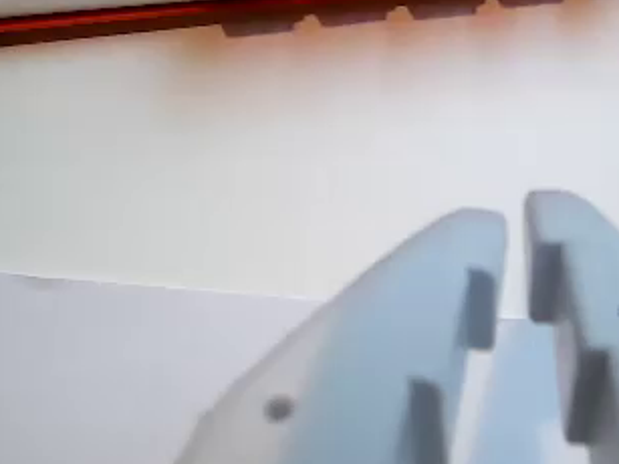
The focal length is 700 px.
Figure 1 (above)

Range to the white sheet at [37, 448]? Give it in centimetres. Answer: 21.7 centimeters
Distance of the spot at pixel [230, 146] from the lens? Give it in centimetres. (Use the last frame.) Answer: 23.2 centimeters
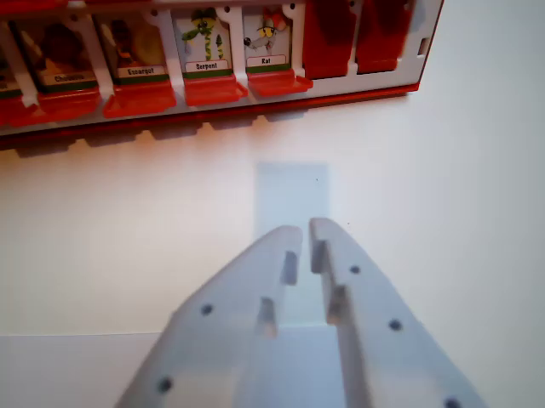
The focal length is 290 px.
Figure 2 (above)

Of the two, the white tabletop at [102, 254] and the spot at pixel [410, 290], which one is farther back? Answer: The spot at pixel [410, 290]
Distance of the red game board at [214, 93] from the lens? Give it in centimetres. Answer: 13.0 centimeters
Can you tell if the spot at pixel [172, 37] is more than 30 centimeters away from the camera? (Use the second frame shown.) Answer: Nope
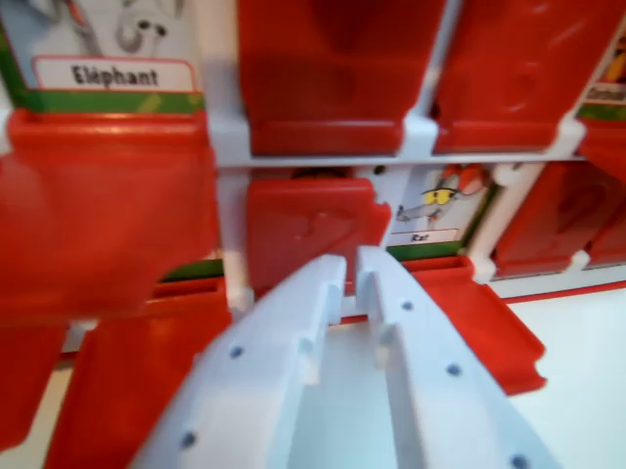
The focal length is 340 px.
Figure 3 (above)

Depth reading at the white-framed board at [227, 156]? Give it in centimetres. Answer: 5.2 centimeters
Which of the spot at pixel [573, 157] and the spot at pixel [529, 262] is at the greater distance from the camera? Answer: The spot at pixel [529, 262]
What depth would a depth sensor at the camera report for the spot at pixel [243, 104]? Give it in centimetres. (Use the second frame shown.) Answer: 16.0 centimeters
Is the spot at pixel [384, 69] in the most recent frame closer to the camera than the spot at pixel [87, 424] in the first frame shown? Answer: Yep
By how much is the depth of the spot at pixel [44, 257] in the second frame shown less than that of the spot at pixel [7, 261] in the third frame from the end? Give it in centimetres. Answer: 9.1 centimeters
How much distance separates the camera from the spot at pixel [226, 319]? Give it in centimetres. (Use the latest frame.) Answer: 7.2 centimeters
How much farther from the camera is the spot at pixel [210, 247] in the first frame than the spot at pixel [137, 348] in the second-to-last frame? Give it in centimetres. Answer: 8.3 centimeters
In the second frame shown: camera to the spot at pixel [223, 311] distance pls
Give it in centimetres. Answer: 6.4 centimeters
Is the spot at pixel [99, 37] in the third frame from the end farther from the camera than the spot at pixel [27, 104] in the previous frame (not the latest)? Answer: Yep
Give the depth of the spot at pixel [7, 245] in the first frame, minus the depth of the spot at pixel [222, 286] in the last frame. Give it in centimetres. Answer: 15.8 centimeters
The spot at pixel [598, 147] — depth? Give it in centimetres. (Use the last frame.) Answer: 6.4 centimeters
